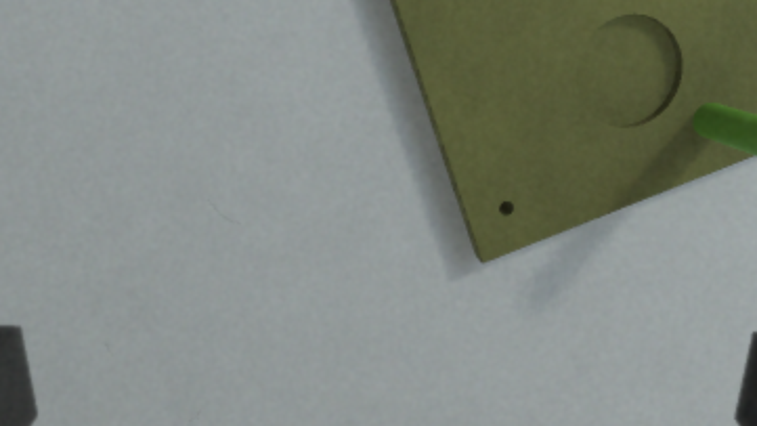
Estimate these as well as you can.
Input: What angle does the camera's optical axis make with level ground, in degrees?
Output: 71
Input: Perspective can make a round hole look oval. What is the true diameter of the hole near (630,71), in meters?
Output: 0.035
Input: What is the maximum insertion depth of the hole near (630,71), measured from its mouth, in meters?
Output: 0.004
